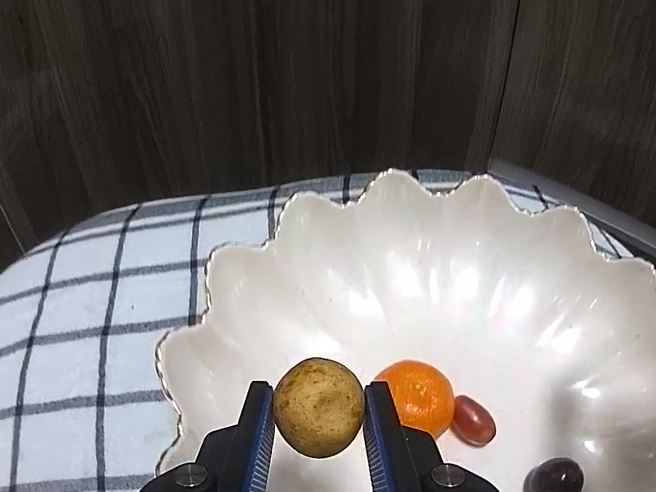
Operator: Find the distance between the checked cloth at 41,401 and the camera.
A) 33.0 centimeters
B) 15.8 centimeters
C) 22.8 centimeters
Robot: C)
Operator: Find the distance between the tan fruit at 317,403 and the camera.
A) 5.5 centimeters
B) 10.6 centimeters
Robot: B)
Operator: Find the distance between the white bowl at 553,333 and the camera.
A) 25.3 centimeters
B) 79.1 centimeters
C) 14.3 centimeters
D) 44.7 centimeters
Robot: A)
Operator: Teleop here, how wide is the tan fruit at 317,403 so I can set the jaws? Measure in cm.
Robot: 2.4 centimeters.
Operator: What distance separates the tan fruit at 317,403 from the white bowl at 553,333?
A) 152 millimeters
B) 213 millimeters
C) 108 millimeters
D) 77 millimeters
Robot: B)
